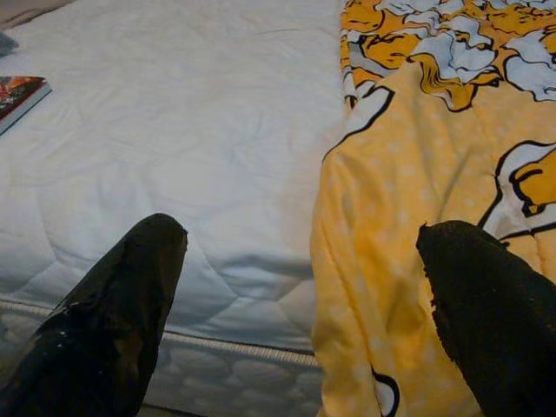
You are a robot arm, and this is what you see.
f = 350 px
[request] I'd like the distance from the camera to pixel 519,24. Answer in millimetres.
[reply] approximately 677 mm
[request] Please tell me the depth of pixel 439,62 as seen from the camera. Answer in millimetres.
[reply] approximately 510 mm
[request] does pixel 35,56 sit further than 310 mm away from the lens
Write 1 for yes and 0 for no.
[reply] 1
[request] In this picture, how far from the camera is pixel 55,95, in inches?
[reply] approximately 21.3 in
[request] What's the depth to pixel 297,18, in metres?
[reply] approximately 0.781 m
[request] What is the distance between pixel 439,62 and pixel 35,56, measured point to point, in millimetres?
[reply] approximately 700 mm
